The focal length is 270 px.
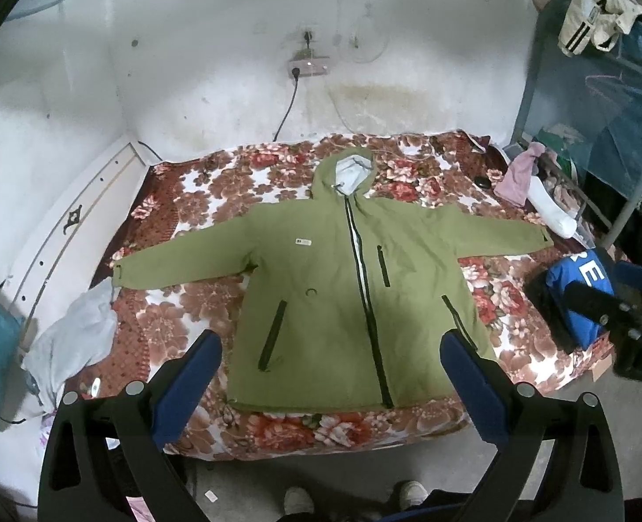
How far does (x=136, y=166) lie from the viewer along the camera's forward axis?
1.135 meters

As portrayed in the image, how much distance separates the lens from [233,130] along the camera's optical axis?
121.4 centimetres

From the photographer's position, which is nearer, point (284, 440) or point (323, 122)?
point (284, 440)

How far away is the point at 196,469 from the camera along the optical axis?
830mm

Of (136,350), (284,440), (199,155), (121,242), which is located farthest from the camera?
(199,155)

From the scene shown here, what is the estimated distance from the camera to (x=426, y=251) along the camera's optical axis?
824 millimetres

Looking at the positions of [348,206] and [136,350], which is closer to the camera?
[136,350]

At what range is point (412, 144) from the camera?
1230mm

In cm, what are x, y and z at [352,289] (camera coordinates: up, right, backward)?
(-7.9, 8.8, -75.0)

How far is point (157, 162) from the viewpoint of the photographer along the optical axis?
1241 mm

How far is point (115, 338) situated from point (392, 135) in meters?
1.469

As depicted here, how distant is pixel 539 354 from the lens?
1.821 ft

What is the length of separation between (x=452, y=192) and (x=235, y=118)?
109.4cm

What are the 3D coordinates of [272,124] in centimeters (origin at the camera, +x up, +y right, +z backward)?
(67.5, -24.5, -121.5)

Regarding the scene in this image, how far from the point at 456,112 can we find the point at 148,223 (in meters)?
1.595

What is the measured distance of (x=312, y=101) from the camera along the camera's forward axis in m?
1.138

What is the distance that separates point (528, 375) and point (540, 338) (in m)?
0.133
